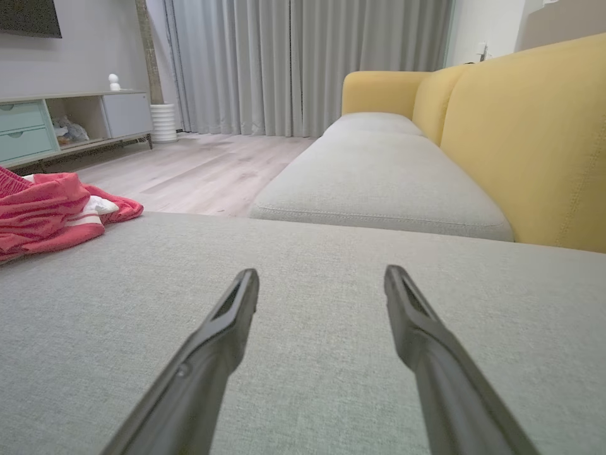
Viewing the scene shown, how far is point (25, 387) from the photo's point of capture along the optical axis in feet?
0.69

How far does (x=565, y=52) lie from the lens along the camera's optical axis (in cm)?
59.8

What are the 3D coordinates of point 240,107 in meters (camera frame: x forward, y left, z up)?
(3.845, 0.730, 1.414)

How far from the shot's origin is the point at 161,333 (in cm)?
24.9

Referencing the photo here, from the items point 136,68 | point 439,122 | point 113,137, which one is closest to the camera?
point 439,122

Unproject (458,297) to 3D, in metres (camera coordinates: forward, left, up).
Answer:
(0.285, -0.148, -0.067)

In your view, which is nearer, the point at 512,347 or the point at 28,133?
the point at 512,347

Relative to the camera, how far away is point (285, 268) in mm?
333

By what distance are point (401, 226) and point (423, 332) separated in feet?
1.83

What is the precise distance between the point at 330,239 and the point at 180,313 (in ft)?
0.69

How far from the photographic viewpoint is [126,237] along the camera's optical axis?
423mm

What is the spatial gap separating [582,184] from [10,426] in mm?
737

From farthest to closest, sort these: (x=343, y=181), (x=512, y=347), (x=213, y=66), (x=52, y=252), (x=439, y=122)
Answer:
(x=213, y=66) → (x=439, y=122) → (x=343, y=181) → (x=52, y=252) → (x=512, y=347)

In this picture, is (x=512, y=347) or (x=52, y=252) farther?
(x=52, y=252)

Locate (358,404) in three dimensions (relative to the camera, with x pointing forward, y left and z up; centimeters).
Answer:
(19.1, -3.5, -11.4)

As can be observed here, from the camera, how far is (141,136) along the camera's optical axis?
9.503 ft

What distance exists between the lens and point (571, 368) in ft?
0.69

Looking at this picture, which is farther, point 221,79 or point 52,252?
point 221,79

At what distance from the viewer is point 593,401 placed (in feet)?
0.61

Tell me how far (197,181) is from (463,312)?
2.00 meters

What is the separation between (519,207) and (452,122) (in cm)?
82.6

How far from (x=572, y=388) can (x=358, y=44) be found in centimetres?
379.0

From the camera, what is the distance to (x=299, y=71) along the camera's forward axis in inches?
141.12
